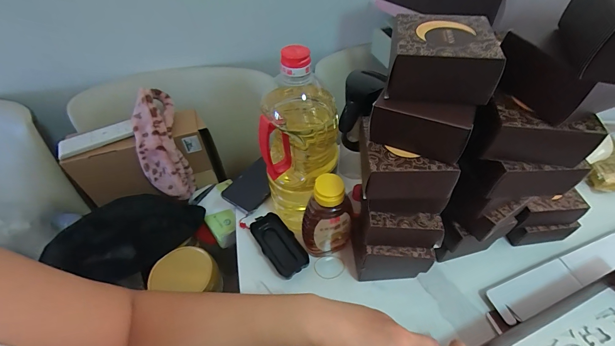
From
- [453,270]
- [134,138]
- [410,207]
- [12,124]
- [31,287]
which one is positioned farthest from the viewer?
[12,124]

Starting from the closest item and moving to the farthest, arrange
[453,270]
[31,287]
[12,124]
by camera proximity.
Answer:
1. [31,287]
2. [453,270]
3. [12,124]

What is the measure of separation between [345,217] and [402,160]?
0.137m

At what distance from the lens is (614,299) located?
406mm

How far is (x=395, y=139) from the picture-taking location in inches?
12.15

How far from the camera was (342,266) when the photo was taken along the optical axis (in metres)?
0.466

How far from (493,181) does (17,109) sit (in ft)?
2.806

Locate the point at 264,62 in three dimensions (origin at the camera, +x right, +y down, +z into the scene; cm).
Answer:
(-10.4, -26.5, 72.6)

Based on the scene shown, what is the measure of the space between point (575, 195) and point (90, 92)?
0.873 metres

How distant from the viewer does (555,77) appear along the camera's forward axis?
25.4 cm

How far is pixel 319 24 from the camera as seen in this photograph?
670mm

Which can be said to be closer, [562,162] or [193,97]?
[562,162]

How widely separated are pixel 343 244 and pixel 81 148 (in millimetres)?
514

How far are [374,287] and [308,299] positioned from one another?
15.8 centimetres

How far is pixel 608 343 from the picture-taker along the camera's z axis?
37.4cm

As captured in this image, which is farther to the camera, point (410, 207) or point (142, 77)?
point (142, 77)

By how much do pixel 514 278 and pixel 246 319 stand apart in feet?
1.254

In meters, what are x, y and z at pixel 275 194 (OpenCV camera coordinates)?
(-0.051, 0.034, 0.484)

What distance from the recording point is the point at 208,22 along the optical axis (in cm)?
51.4

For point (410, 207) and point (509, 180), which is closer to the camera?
point (509, 180)

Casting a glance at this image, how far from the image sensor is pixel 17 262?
0.244 meters

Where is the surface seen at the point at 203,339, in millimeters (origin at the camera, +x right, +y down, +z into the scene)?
(-105, 167, 303)

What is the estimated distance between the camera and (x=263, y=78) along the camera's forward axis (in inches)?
30.09
